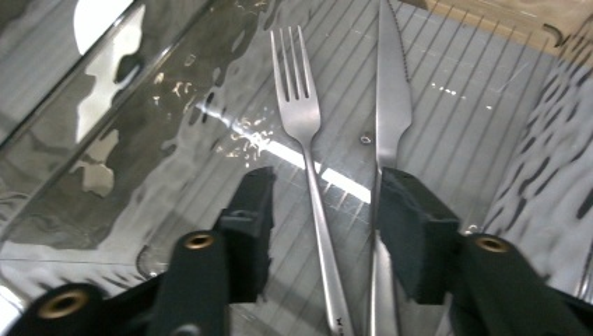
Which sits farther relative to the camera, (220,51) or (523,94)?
(523,94)

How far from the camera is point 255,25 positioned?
15.7cm

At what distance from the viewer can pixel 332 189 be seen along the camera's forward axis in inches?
6.65

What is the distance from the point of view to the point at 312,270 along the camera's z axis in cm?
15.6

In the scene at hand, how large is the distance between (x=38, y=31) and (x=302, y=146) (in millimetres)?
216

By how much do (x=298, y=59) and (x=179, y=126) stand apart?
0.298 feet

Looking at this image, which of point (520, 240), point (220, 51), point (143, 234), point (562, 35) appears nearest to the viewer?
point (520, 240)

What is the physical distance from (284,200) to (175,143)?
0.064 m

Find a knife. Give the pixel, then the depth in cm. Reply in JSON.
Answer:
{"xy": [388, 105], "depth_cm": 18.2}

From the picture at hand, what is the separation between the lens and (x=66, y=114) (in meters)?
0.113

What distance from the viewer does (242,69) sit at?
16.6 cm

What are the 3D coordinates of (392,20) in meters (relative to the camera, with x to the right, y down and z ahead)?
(0.065, -0.099, 0.202)

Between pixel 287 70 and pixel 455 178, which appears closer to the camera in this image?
pixel 455 178

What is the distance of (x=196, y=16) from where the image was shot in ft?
0.390

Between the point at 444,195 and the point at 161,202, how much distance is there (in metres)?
0.152

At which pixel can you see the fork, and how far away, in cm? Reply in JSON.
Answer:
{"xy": [308, 161], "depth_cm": 17.2}

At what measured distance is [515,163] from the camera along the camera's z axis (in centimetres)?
16.1

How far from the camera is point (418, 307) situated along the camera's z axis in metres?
0.147

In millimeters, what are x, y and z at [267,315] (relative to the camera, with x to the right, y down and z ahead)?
(-14, 73, 151)
